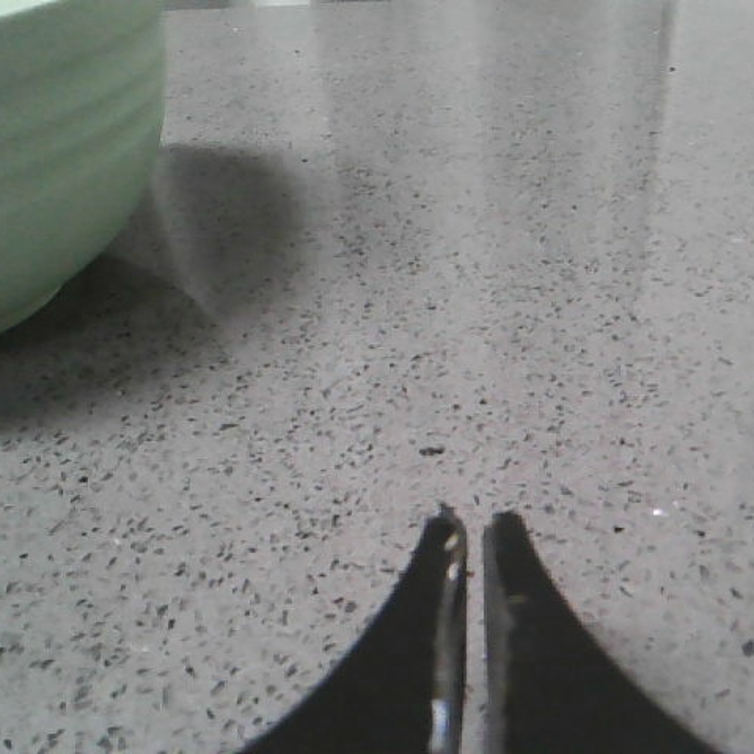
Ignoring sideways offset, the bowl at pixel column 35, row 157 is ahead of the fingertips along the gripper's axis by 3.6 in.
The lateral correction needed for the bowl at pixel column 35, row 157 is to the left.
